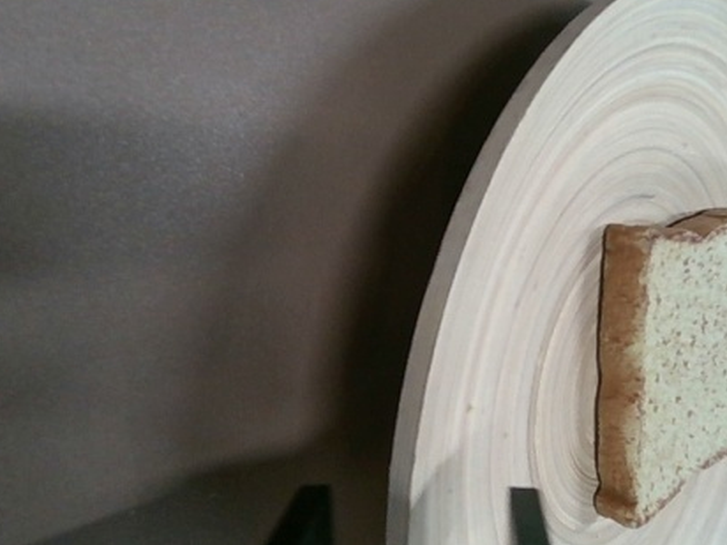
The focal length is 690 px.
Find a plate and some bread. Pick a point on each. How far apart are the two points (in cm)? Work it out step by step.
Plate: pixel (491, 390), depth ≈ 19.8 cm
Bread: pixel (703, 353), depth ≈ 28.3 cm
Difference in the image plane ≈ 9.2 cm
Depth difference = 28.3 - 19.8 = 8.5 cm
Straight-line distance = sqrt(difference in the image plane^2 + depth difference^2) = sqrt(9.2^2 + 8.5^2) = 12.5 cm
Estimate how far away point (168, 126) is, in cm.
14.1
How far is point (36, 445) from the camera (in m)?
0.130
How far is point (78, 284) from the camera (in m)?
0.132
